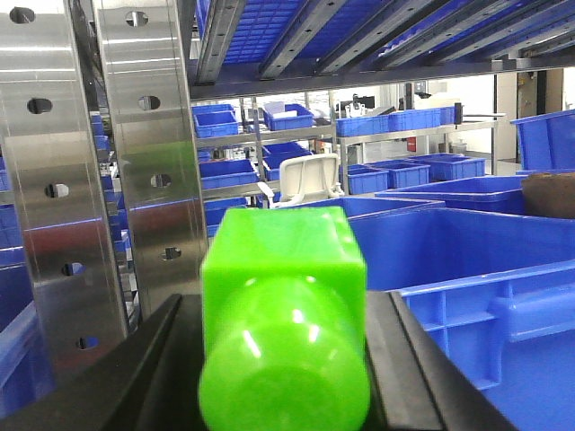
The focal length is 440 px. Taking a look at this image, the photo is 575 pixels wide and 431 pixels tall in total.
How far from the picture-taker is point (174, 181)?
0.285 m

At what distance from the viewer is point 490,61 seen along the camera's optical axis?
1167 mm

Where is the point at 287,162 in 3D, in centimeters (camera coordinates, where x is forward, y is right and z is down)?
(236.8, 5.4, -17.5)

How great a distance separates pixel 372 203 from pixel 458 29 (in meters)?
0.392

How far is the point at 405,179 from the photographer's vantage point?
3055mm

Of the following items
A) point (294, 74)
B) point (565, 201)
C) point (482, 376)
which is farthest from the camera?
point (294, 74)

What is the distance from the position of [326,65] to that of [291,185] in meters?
1.447

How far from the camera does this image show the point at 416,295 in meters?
0.301

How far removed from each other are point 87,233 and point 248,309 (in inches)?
8.48

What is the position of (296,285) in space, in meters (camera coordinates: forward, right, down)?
(0.082, 0.004, 0.017)

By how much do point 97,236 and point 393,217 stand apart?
541mm

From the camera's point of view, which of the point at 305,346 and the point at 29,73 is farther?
the point at 29,73

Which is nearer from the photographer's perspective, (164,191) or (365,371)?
(365,371)

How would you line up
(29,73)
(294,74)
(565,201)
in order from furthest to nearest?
(294,74)
(565,201)
(29,73)

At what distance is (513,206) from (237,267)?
2.774ft

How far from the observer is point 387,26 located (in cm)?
75.9

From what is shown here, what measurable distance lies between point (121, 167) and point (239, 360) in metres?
0.227

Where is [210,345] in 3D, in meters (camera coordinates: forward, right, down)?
(0.081, -0.012, 0.027)

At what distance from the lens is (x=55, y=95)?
25.0 centimetres

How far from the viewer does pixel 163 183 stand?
28.4cm

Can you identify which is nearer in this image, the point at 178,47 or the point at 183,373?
the point at 183,373

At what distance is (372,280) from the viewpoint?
0.725 metres

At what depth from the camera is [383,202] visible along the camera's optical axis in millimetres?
965
